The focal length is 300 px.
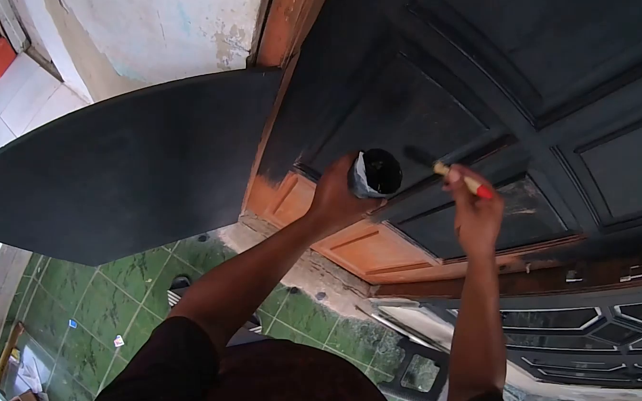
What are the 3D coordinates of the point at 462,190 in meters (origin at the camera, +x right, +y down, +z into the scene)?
(0.197, -0.018, 0.379)

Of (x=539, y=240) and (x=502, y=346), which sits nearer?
(x=502, y=346)

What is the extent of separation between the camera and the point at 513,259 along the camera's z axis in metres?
0.66

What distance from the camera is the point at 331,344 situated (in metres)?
1.41

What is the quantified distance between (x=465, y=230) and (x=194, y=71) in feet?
1.85

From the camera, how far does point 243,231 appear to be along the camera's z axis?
1414 mm

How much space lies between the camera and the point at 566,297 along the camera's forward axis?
649mm

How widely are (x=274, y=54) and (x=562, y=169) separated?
534 mm

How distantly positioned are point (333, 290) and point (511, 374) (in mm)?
1803

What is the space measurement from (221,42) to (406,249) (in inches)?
33.99

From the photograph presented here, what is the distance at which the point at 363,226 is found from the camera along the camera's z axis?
102.0cm

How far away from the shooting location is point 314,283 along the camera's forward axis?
4.795ft

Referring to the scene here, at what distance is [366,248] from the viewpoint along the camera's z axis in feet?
3.88

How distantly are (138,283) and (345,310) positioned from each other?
1.08m

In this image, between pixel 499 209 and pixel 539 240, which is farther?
pixel 539 240

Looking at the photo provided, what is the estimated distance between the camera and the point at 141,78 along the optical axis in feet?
2.05

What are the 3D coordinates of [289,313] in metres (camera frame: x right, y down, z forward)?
(-0.161, 0.564, 1.399)

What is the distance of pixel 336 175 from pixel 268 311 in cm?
105.7

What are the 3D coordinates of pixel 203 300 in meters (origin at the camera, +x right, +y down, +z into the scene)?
(-0.154, 0.128, 0.348)

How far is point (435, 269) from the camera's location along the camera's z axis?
994mm
